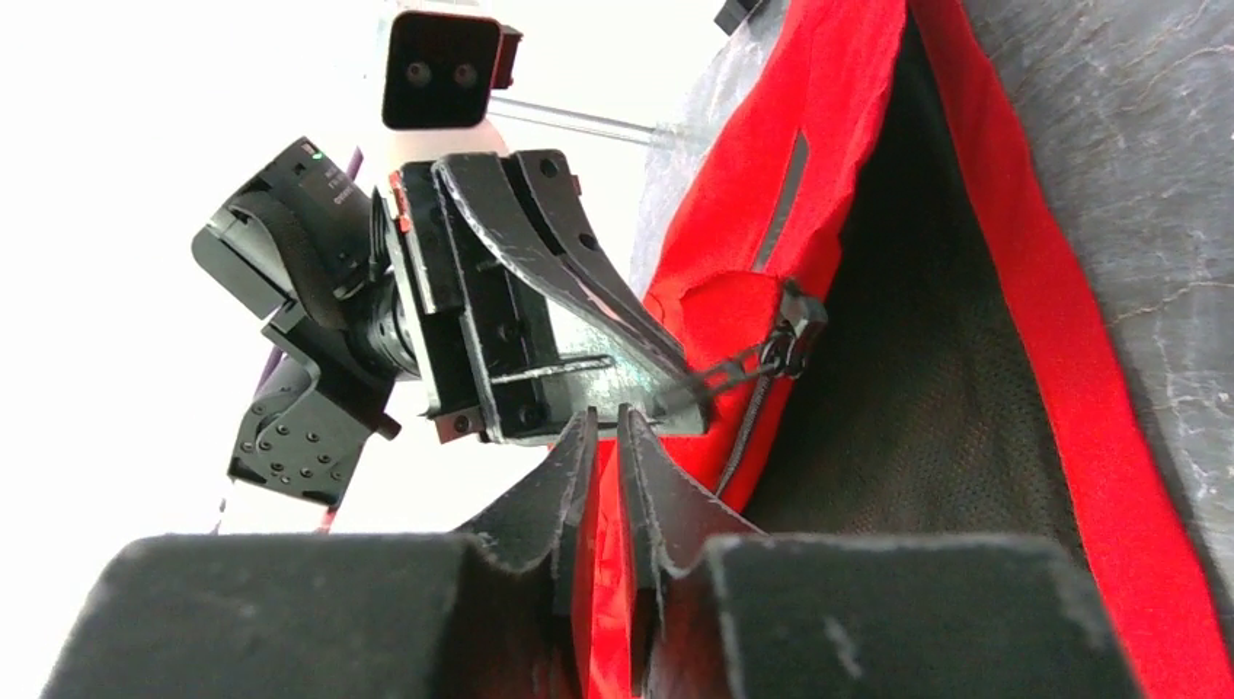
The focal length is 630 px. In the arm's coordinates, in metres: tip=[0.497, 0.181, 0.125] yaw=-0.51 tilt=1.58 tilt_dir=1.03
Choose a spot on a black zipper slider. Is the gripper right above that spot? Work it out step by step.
Black zipper slider: at (782, 353)
Going straight down, the gripper lands at: (1004, 482)
Gap right in the picture ≈ 0.026 m (measured in the arm's xy plane; from this camera angle, the point appears left of the landing spot)
Gap up in the picture ≈ 0.008 m
Picture right, in the arm's axes = (cos(yaw), sin(yaw)) = (cos(-0.51), sin(-0.51)) = (0.873, -0.488)
Picture up, in the arm's axes = (-sin(yaw), cos(yaw)) = (0.488, 0.873)
Move = gap right × picture right + gap up × picture up = 0.026 × (0.873, -0.488) + 0.008 × (0.488, 0.873) = (0.027, -0.006) m
Target = tip + move = (0.497, 0.181) + (0.027, -0.006) = (0.524, 0.175) m
Length of the move = √(0.027² + (-0.006)²) = 0.028 m
Lined up (within 0.02 m)? 0.028 ≥ 0.02, so no
